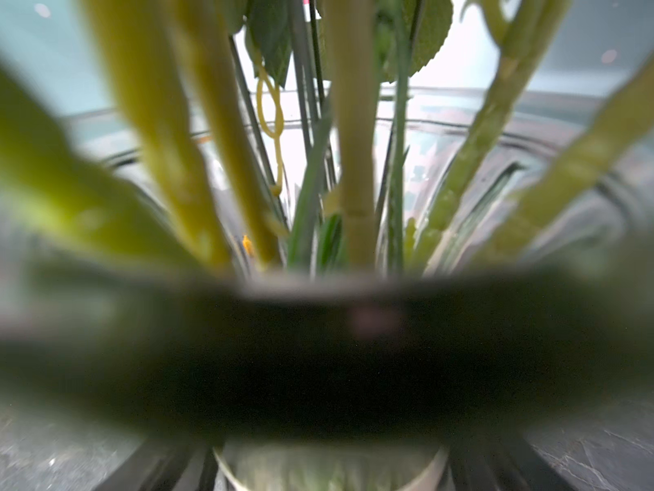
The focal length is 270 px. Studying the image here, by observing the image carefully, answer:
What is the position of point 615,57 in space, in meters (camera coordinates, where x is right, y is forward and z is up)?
(0.269, 0.251, 0.163)

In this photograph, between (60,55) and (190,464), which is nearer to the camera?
(190,464)

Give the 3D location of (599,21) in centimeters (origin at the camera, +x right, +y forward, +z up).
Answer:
(25.7, 25.3, 19.7)

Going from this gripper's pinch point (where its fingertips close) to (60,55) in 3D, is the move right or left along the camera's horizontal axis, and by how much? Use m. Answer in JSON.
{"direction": "left", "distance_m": 0.432}

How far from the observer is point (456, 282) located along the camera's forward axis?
7.4 cm

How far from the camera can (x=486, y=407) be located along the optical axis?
0.078 metres

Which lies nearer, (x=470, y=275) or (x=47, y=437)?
(x=470, y=275)

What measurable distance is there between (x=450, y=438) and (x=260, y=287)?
0.070m

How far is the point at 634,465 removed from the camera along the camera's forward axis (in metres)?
0.187

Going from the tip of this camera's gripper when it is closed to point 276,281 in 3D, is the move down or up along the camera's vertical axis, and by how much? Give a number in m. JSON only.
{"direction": "up", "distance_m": 0.040}

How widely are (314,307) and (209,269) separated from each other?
0.028 metres

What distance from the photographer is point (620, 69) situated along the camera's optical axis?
0.249 m

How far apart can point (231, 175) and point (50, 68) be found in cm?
60.6

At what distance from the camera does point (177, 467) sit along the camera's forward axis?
0.077 meters

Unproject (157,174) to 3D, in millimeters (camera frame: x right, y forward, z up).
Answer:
(-35, 56, 14)

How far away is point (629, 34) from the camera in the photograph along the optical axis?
0.794 ft

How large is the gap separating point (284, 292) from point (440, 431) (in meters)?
0.046

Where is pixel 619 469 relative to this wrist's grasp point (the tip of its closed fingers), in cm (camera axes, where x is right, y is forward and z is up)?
(19.2, 8.9, -8.9)

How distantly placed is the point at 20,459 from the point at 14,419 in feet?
0.132

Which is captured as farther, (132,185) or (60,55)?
(60,55)

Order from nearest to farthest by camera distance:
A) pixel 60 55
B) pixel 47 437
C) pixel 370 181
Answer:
pixel 370 181 < pixel 47 437 < pixel 60 55

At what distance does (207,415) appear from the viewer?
84 mm

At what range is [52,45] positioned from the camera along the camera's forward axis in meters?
0.426

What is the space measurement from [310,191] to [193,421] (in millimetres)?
70

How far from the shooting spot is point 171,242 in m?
0.066

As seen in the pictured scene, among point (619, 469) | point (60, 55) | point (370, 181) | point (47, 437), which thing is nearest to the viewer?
point (370, 181)

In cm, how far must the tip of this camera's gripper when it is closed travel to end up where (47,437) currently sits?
26.0
